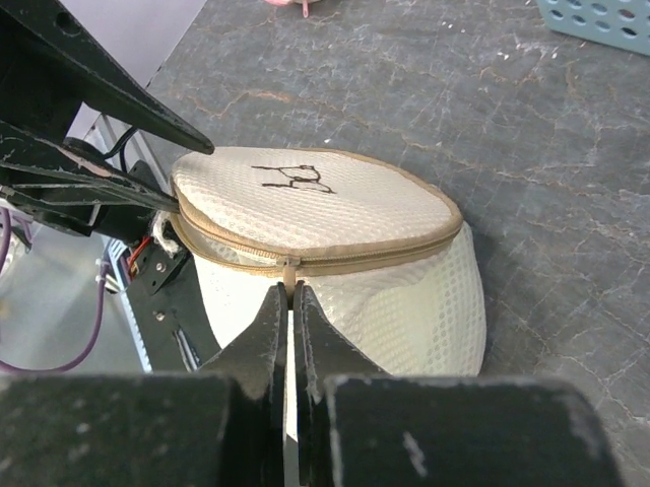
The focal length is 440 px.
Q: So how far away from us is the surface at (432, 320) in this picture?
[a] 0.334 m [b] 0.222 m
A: [b]
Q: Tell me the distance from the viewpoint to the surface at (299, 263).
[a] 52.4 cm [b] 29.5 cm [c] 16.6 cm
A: [c]
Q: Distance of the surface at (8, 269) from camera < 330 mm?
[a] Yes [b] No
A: [b]
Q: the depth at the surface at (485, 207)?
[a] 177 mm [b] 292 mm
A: [b]
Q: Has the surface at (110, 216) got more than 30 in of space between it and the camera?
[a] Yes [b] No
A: [b]
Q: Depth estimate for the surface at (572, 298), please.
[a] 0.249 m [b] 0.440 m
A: [a]
